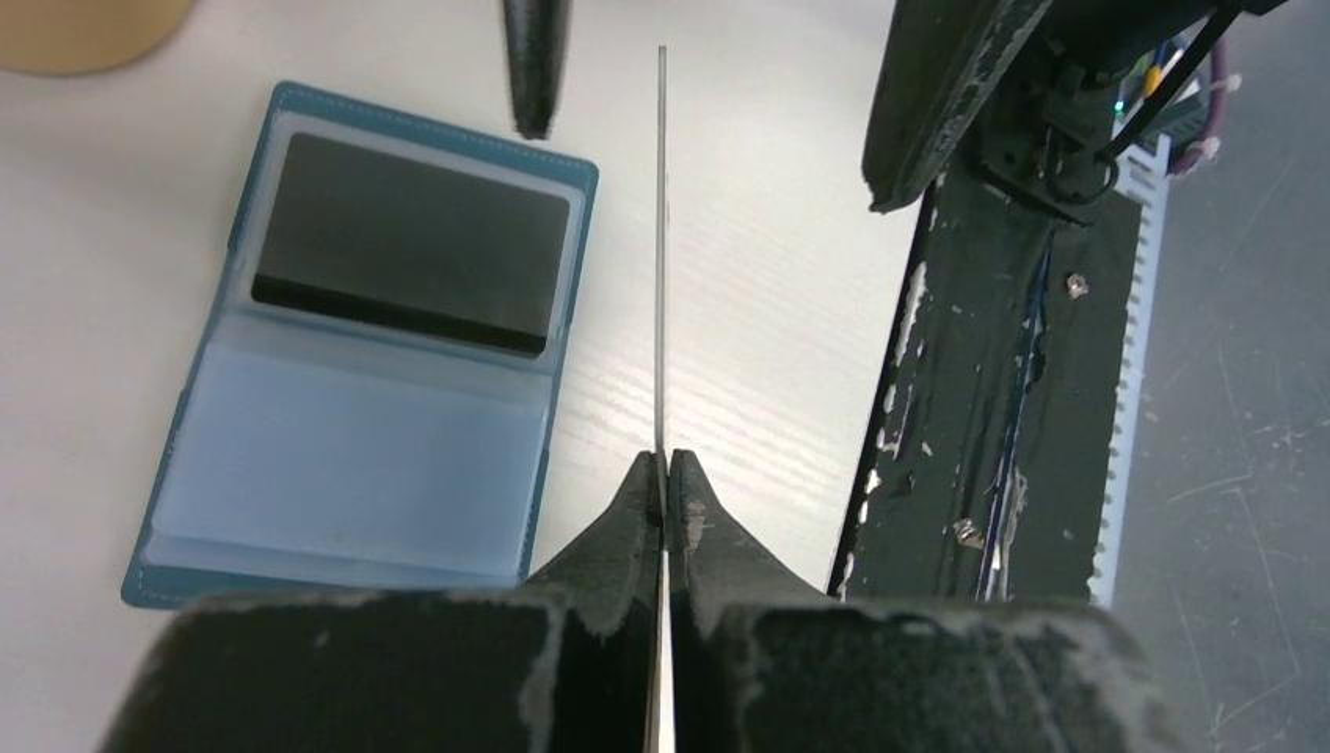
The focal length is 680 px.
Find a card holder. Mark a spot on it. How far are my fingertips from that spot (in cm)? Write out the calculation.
Where the fingertips would meet: pixel (666, 463), depth ≈ 14.9 cm
Card holder: pixel (358, 451), depth ≈ 19.3 cm
Ahead = object depth - fingertip depth = 19.3 - 14.9 = 4.4 cm
Right of the fingertips ≈ -8.9 cm
Down from the fingertips ≈ 0.2 cm
Straight-line distance = √(ahead² + right² + down²) = √(4.4² + (-8.9)² + 0.2²) = 9.9 cm
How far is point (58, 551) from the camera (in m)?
0.176
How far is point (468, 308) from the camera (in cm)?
21.1
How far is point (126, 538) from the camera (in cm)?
18.1
